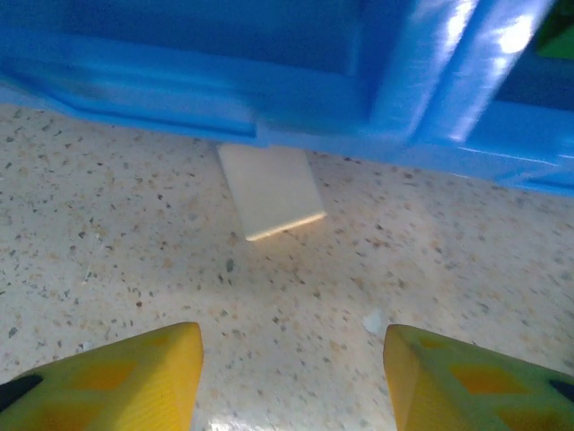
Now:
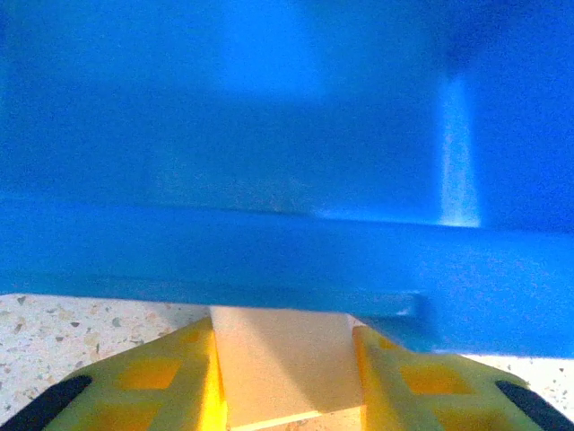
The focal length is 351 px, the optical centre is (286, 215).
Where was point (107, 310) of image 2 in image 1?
[120, 157]
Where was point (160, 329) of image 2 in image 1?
[153, 172]
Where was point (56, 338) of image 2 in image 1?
[87, 172]
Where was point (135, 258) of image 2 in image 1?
[139, 66]
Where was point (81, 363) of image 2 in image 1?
[101, 188]
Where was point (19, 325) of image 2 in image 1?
[65, 161]
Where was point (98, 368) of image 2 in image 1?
on the gripper
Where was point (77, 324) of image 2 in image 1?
[101, 164]
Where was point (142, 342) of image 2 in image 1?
[141, 179]
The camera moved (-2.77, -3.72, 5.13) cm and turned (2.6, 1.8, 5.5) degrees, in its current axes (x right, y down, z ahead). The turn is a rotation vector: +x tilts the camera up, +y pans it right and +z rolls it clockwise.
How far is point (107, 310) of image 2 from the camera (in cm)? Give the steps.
Match in image 1: (120, 157)
Lens distortion: small
Corrected for the turn = (120, 157) rotated by (-2.6, -1.8, -5.5) degrees = (103, 189)
Parallax in y = 189 - 310 = -121 px
Pixels from centre = 189 - 215 = -26 px
Depth = (focal length * move down - pixels from centre * move ahead) / parallax = (351 * (-3.72) - (-26) * 5.13) / (-121) = (-1305.72 - (-133.38)) / (-121) = -1172.34 / (-121) = 9.7 cm
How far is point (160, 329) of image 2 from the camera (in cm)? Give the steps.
Match in image 1: (153, 172)
Lens distortion: small
Corrected for the turn = (153, 172) rotated by (-2.6, -1.8, -5.5) degrees = (138, 201)
Parallax in y = 201 - 329 = -128 px
Pixels from centre = 201 - 215 = -14 px
Depth = (focal length * move down - pixels from centre * move ahead) / parallax = (351 * (-3.72) - (-14) * 5.13) / (-128) = (-1305.72 - (-71.82)) / (-128) = -1233.9 / (-128) = 9.6 cm
